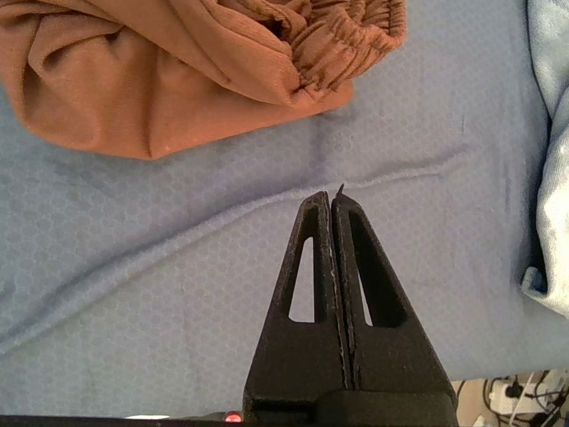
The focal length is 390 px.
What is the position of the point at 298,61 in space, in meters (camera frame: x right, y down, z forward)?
(0.007, -0.077, 0.194)

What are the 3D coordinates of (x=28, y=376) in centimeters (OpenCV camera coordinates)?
(-14.9, 9.5, 22.4)

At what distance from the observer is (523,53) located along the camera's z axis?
0.349m

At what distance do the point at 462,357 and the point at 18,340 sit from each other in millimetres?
338

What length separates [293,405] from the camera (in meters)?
0.065

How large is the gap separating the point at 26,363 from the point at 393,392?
236 millimetres

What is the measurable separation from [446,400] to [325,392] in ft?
0.070

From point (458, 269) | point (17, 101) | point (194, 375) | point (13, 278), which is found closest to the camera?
point (17, 101)

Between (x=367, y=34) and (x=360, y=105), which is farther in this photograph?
(x=360, y=105)

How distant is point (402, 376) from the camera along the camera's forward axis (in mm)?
69

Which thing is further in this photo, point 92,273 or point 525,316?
point 525,316

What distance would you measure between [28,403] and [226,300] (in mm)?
128

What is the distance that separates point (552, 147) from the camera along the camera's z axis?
0.345 m

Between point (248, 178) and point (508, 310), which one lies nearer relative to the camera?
point (248, 178)

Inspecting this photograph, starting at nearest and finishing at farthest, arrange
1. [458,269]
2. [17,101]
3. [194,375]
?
[17,101] < [194,375] < [458,269]

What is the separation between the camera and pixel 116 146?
0.682 feet

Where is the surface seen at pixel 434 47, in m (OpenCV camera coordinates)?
(0.123, -0.137, 0.313)

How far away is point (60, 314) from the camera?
220mm

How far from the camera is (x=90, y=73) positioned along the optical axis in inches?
7.32

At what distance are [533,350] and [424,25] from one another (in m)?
0.334

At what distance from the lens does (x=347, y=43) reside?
184 mm

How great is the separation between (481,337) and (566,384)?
3.798 ft

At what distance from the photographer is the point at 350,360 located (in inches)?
2.86
